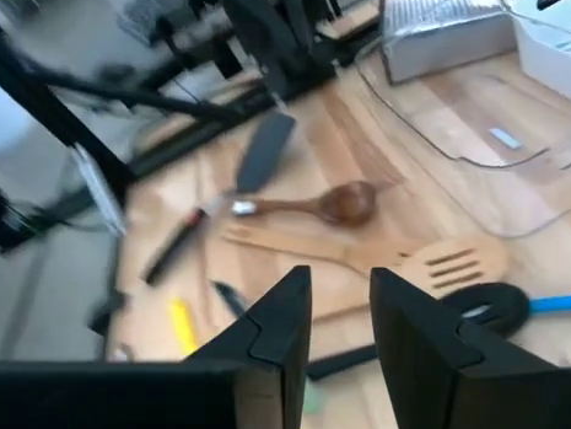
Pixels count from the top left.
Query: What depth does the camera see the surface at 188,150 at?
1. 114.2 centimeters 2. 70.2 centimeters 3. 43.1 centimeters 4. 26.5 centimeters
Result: 2.
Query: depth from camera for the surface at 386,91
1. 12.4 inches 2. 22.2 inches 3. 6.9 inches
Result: 2.
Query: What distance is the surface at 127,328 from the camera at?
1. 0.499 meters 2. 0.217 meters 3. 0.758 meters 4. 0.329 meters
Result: 1.
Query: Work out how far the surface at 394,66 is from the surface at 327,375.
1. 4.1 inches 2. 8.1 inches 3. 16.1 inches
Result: 3.
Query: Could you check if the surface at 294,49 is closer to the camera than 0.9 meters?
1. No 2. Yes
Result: 2.
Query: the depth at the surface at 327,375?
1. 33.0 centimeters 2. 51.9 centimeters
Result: 1.
